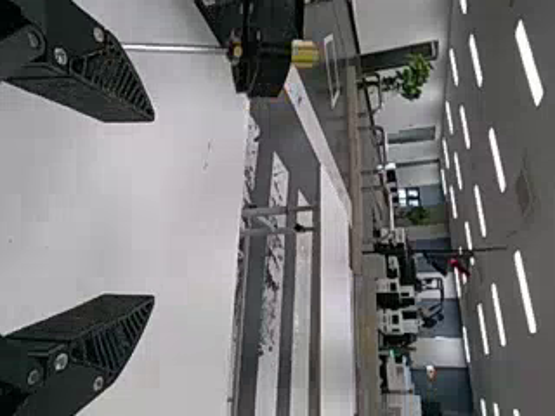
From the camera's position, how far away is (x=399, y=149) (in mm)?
11552

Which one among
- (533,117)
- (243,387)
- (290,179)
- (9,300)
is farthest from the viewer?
(533,117)

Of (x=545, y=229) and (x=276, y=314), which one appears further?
(x=545, y=229)

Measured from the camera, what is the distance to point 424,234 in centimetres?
1143.3

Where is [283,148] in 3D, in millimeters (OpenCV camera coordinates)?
(58, -566, 3565)

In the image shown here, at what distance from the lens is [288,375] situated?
308.7 cm

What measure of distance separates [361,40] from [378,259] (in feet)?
19.249

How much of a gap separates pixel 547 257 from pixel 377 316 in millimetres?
4532

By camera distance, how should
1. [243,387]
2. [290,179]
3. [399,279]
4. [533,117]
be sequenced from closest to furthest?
[243,387] → [290,179] → [533,117] → [399,279]

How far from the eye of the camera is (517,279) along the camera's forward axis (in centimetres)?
617.5

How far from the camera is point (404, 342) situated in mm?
9527

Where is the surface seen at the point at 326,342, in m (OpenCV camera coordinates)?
(0.168, 0.457, 1.279)

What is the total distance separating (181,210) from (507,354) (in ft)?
28.713

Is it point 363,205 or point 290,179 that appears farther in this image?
point 363,205

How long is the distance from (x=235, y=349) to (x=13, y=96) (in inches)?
81.67

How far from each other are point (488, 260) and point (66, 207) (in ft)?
31.033

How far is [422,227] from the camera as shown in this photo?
11.558 m

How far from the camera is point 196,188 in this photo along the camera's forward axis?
58.1 centimetres

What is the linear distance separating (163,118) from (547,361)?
6485 millimetres

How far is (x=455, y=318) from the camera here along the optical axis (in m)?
11.998

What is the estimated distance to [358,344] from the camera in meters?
6.310

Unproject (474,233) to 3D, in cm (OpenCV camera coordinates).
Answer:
(500.6, 64.1, 946.7)

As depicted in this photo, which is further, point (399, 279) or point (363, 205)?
point (399, 279)
